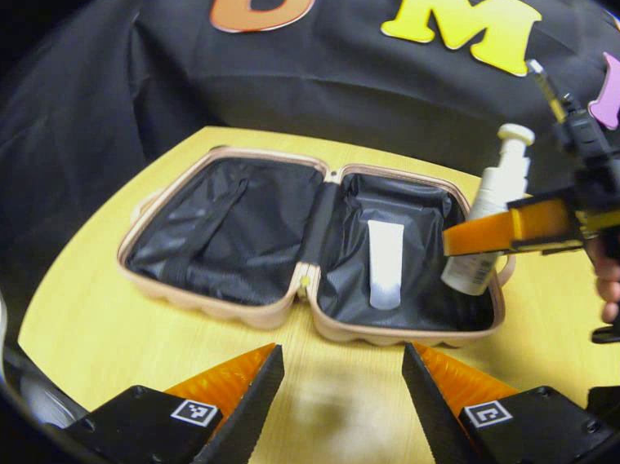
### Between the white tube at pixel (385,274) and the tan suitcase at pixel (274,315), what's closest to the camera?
the tan suitcase

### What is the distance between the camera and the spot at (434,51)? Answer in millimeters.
365 millimeters

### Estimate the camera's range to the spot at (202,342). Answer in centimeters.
24.5 centimeters

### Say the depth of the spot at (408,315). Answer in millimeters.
270 millimeters

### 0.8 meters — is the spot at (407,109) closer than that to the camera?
yep

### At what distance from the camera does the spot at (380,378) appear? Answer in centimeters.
22.9 centimeters

